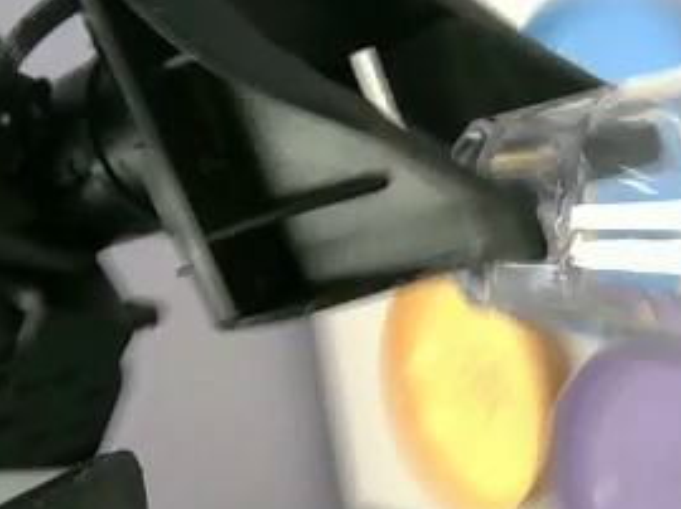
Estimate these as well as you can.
point column 422, row 336 rearward offset from point column 190, row 3	55.1 cm
camera-to-point column 278, row 472 distance	95.7 cm
farther from lens, point column 288, row 469 or point column 624, row 99	point column 288, row 469
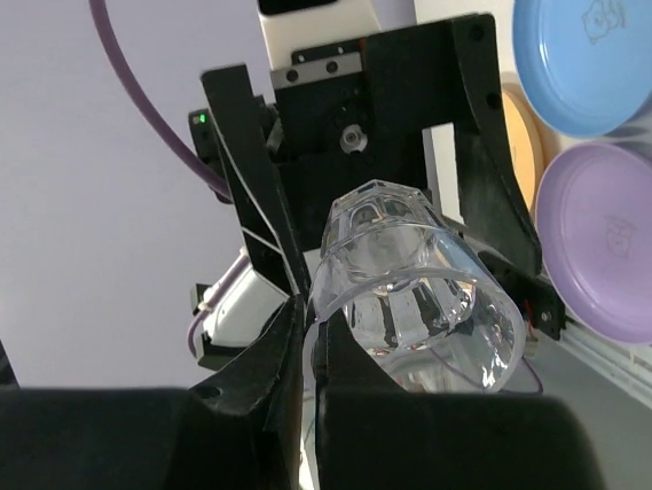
camera-to-point column 557, row 421 distance	3.2 cm
farther from lens, point column 603, row 67 or point column 398, row 176	point column 603, row 67
